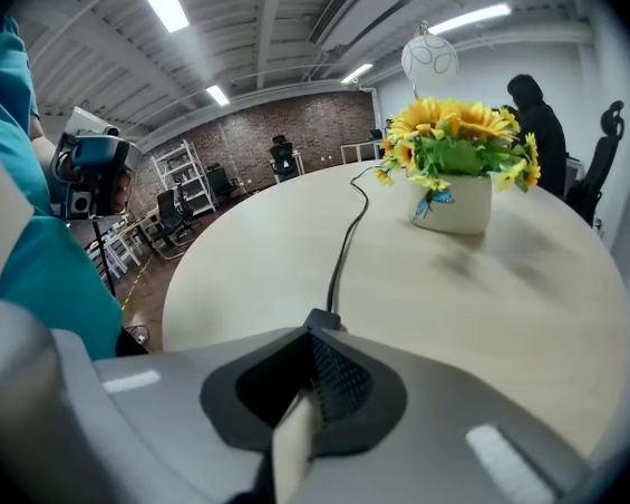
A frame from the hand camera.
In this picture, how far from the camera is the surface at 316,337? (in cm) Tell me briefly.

Around 10.4 centimetres.

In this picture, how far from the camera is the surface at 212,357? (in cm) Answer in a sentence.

It's about 6.6 centimetres away.

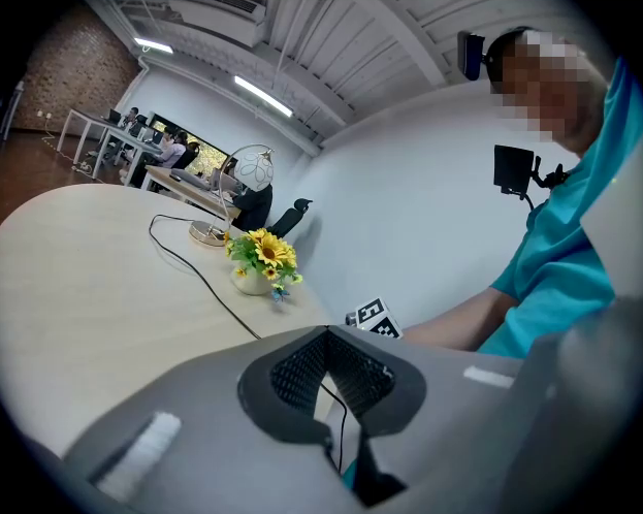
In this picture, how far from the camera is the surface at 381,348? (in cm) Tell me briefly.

Around 7.3 centimetres.

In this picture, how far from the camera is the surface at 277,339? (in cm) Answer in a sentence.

It's about 8.4 centimetres away.

